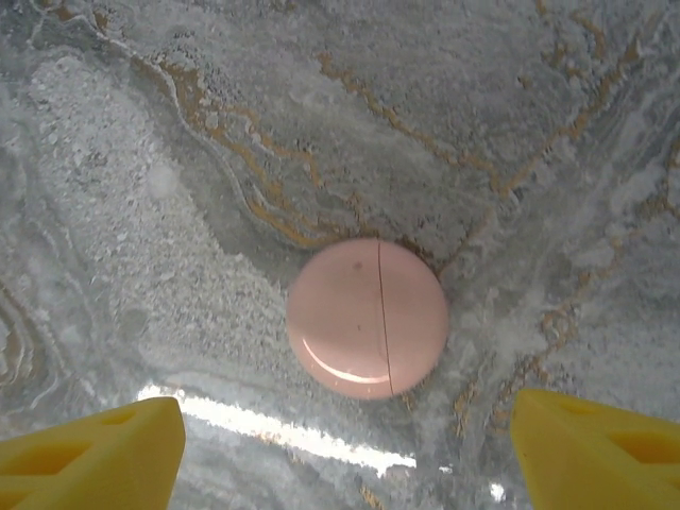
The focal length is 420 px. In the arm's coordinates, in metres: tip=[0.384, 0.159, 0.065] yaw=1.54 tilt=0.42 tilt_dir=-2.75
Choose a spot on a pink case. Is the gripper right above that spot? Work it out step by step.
Pink case: pixel (367, 317)
Going straight down, the gripper lands at: (363, 370)
Offset right in the picture ≈ 0.001 m
Offset up in the picture ≈ 0.017 m
Picture right, in the arm's axes = (cos(yaw), sin(yaw)) = (cos(1.54), sin(1.54)) = (0.031, 1.000)
Picture up, in the arm's axes = (-sin(yaw), cos(yaw)) = (-1.000, 0.031)
Move = offset right * picture right + offset up * picture up = 0.001 * (0.031, 1.000) + 0.017 * (-1.000, 0.031) = (-0.017, 0.002) m
New position = tip + move = (0.384, 0.159) + (-0.017, 0.002) = (0.367, 0.161) m
Distance to move = sqrt((-0.017)^2 + 0.002^2) = 0.017 m
Lined up (within 0.02 m)? 0.017 < 0.02, so yes
